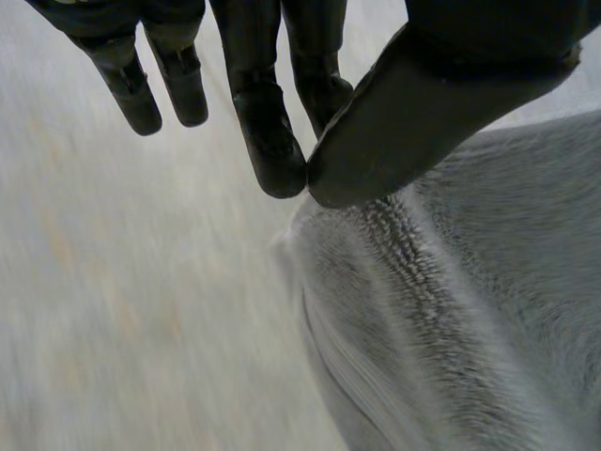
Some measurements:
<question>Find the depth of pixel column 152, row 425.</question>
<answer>approximately 500 mm</answer>
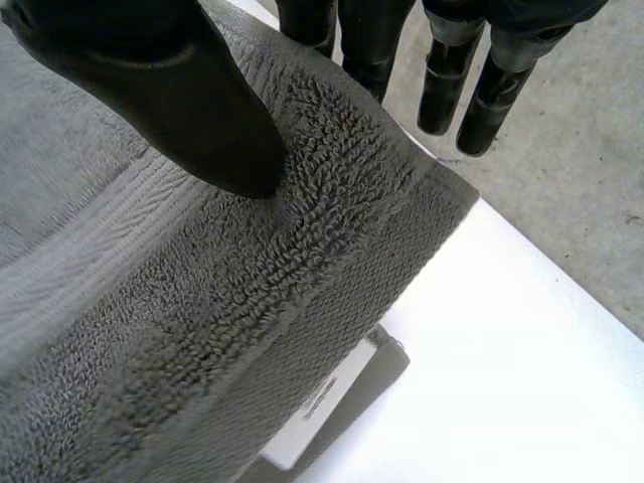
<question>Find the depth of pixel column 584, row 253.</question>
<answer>approximately 539 mm</answer>
